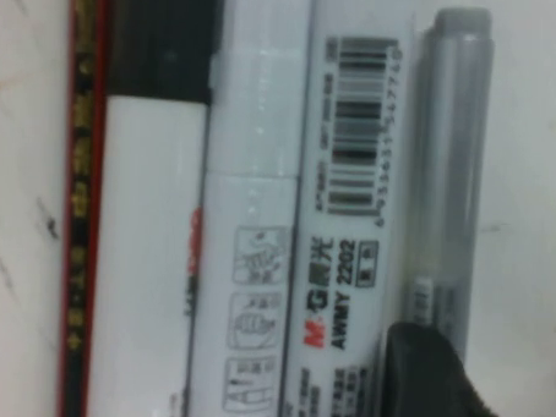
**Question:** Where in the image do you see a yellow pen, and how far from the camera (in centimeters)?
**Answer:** This image doesn't seem to have a yellow pen in it.

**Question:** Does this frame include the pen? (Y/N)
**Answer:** Y

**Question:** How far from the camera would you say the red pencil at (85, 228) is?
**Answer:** I'd estimate 12.1 cm.

